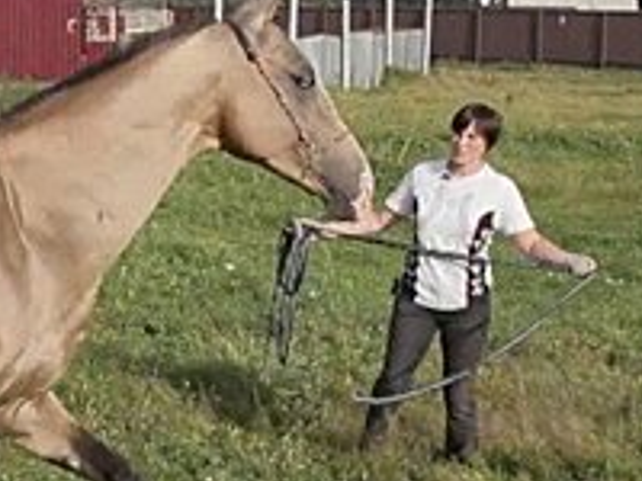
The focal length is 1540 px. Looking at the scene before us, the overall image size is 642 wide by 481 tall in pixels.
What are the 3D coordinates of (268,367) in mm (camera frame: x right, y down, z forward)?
(-295, 686, 8381)

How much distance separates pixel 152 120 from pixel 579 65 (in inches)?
1781

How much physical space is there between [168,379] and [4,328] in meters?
3.71

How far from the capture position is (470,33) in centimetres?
5127

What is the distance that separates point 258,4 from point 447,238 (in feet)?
8.18

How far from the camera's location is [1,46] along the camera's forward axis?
33680 millimetres

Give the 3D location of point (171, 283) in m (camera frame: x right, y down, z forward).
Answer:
(-1.07, 0.31, 10.94)

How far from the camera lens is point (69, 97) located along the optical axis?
4.72m

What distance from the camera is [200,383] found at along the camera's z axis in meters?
8.13

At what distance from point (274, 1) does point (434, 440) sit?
10.3 feet

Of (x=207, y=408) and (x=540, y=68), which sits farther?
(x=540, y=68)

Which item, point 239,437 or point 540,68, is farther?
point 540,68

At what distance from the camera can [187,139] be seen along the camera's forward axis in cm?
473

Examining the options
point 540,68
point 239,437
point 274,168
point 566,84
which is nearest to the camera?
point 274,168

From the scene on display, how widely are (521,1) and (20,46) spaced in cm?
4627

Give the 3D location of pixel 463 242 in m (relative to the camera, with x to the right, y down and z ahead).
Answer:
(0.62, 0.01, 6.96)

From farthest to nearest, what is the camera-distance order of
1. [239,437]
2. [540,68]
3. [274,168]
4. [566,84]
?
[540,68]
[566,84]
[239,437]
[274,168]

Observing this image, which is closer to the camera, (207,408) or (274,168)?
(274,168)

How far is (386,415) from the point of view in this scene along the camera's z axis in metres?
7.18

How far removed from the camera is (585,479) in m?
6.70

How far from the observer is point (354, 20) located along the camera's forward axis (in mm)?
41879

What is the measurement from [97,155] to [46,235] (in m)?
0.29

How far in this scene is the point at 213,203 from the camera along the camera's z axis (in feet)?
50.9
